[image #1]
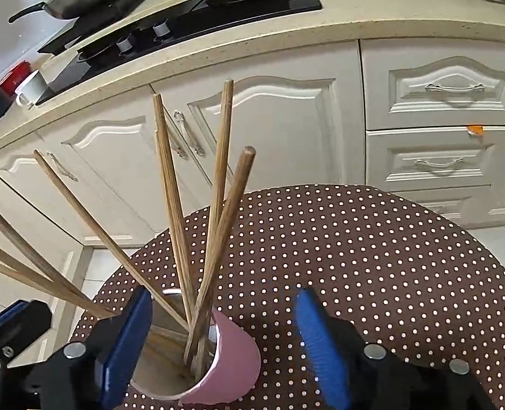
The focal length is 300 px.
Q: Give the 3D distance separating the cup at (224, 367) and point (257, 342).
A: The Euclidean distance from the cup at (224, 367) to point (257, 342) measures 9.9 centimeters.
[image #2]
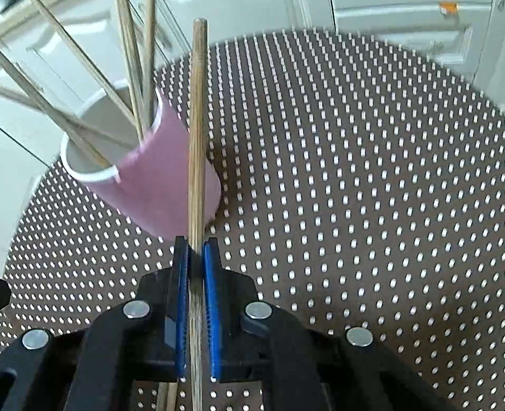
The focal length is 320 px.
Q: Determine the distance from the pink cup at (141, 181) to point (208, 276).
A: The direct distance between the pink cup at (141, 181) and point (208, 276) works out to 10.3 centimeters.
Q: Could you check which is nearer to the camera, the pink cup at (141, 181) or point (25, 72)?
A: Measured from the camera, the closer of the pink cup at (141, 181) and point (25, 72) is the pink cup at (141, 181).
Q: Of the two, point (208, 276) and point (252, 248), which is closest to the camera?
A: Comparing point (208, 276) and point (252, 248), the smaller distance from the camera belongs to point (208, 276).
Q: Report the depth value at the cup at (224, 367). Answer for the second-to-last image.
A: From the lens, the cup at (224, 367) is about 17.2 centimeters away.
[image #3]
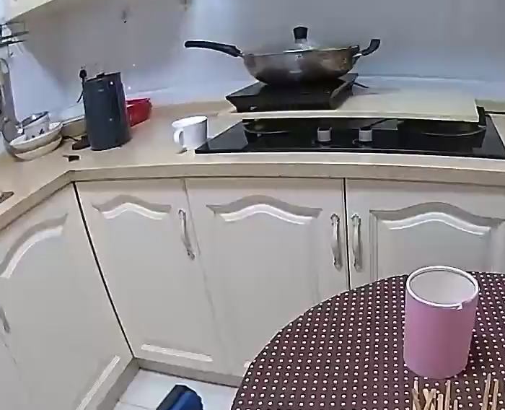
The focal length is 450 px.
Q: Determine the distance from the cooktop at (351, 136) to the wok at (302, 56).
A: In the real scene, the cooktop at (351, 136) and the wok at (302, 56) are separated by 23.6 centimeters, point to point.
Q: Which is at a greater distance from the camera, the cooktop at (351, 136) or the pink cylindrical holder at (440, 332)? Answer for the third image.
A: Depth comparison of the cooktop at (351, 136) and the pink cylindrical holder at (440, 332): the farther is the cooktop.
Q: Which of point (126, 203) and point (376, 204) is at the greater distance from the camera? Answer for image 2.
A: When point (126, 203) and point (376, 204) are compared by camera distance, the farther is point (376, 204).
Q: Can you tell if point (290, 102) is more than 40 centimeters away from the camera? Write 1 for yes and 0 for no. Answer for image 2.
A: 0
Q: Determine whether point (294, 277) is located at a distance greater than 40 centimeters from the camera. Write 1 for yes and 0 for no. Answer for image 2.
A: 0
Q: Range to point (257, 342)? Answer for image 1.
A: The distance from the camera to point (257, 342) comes out to 26.5 centimeters.
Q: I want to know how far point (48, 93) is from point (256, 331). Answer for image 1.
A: Measured in 3D, the distance from point (48, 93) to point (256, 331) is 78.0 centimeters.
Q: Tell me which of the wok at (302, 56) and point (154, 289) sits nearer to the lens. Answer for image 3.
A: Comparing the wok at (302, 56) with point (154, 289), the nearer to the camera is the wok at (302, 56).
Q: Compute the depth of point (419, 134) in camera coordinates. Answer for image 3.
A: The camera is separated from point (419, 134) by 102.6 centimeters.
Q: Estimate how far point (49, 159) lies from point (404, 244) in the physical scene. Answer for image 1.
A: The distance of point (404, 244) from point (49, 159) is about 89.6 centimeters.
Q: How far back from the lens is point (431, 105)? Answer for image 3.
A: In camera coordinates, point (431, 105) has a depth of 99.8 centimeters.
